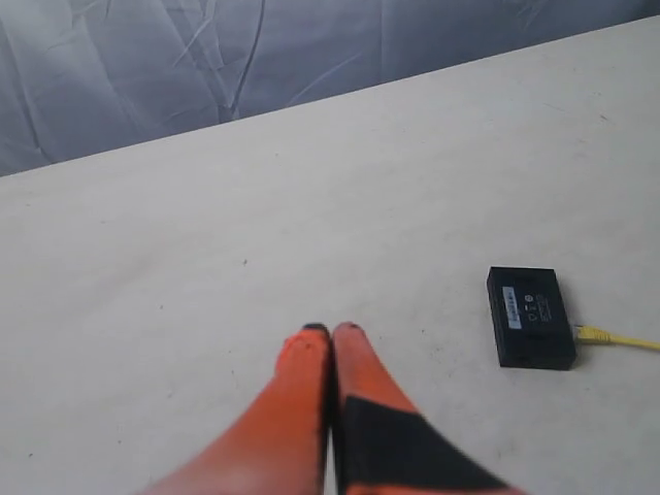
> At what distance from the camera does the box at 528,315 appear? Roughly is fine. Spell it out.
four hundred five millimetres
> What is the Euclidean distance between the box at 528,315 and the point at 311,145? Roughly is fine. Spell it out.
three hundred sixteen millimetres
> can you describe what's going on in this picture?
a gripper with orange and black fingers is pointing out over a mostly empty, pale surface. off to the right there's a small black device with a label on it and a yellow cable plugged in. a wrinkled grey-blue covering runs along the back.
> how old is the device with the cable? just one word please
unknown
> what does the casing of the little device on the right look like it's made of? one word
plastic
